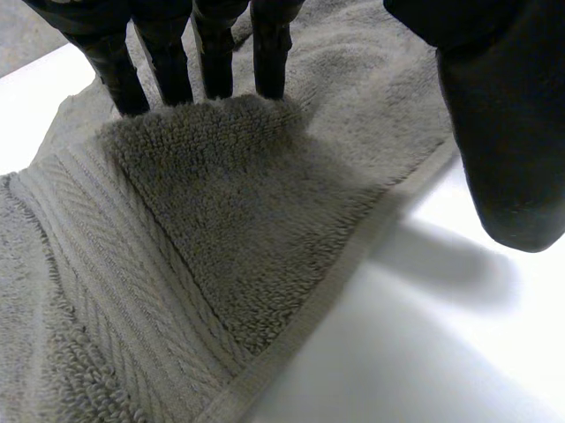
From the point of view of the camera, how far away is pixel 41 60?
61.2cm

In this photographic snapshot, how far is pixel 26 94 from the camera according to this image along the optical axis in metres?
0.51

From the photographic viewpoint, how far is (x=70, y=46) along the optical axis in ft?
2.06
